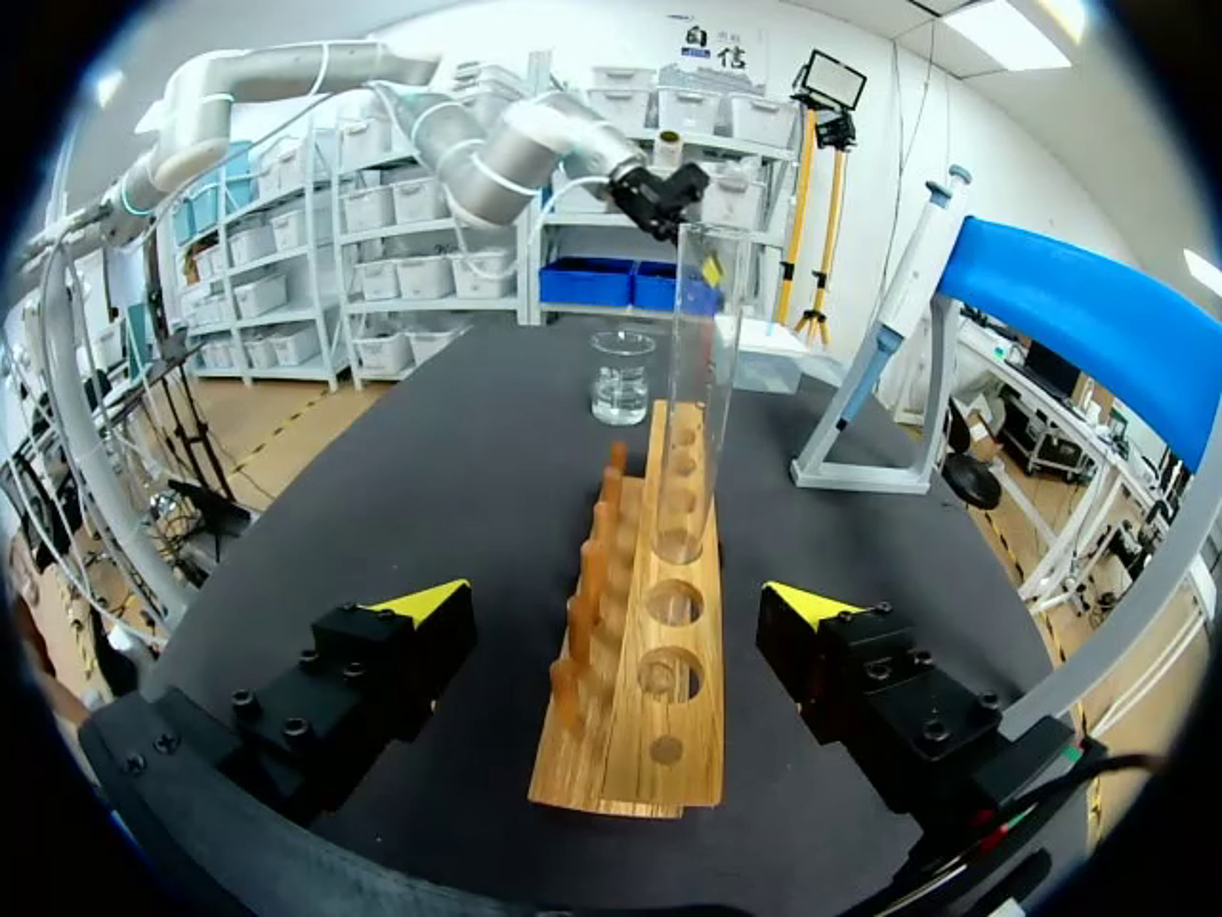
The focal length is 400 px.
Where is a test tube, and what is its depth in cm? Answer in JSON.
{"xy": [711, 295], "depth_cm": 10.6}
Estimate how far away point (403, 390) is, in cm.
46.9
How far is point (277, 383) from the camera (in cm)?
224.0
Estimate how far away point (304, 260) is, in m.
2.123
